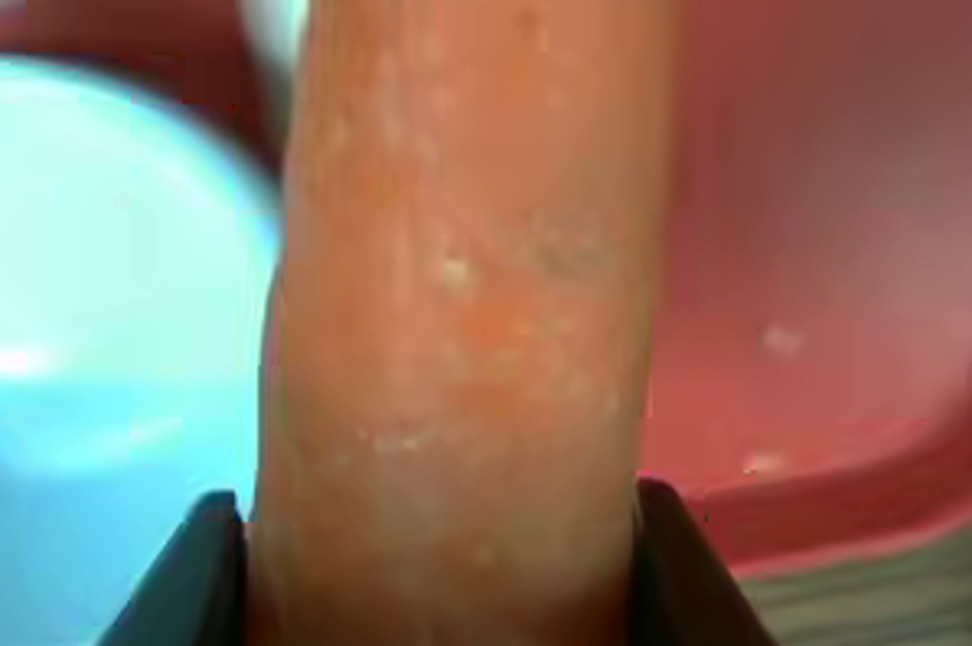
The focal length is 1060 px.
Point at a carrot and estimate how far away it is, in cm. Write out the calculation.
Position in the image: (477, 73)
Edges: (289, 154), (667, 185)
Size in pixels = √((667 − 289)² + (185 − 154)²) = 379 px
True size ≈ 2.9 cm
Distance from the camera = focal length × true size ÷ size in pixels = 1060 × 2.9 ÷ 379 = 8.1 cm
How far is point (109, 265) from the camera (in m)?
0.216
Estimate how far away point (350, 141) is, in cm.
7.7
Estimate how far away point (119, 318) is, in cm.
22.0
